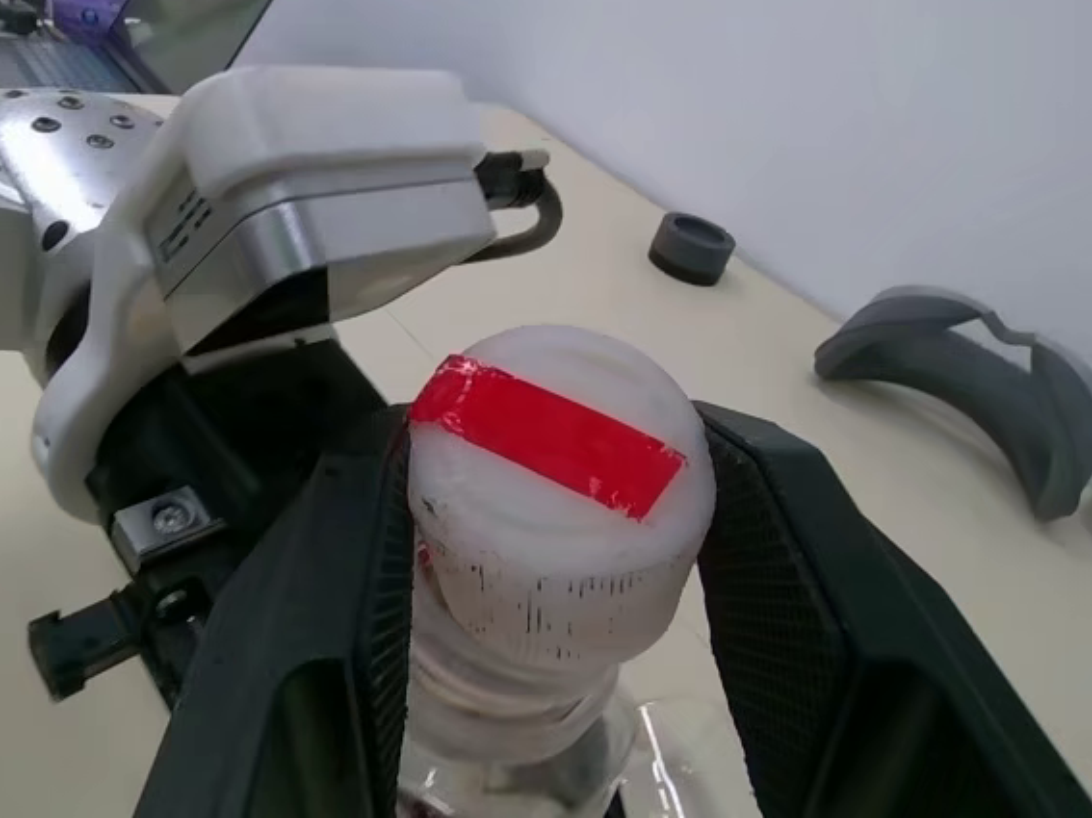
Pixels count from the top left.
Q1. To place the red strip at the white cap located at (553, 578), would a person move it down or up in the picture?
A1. down

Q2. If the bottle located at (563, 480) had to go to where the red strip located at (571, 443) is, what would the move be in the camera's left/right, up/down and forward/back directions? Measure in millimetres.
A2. 1 mm right, 4 mm up, 2 mm forward

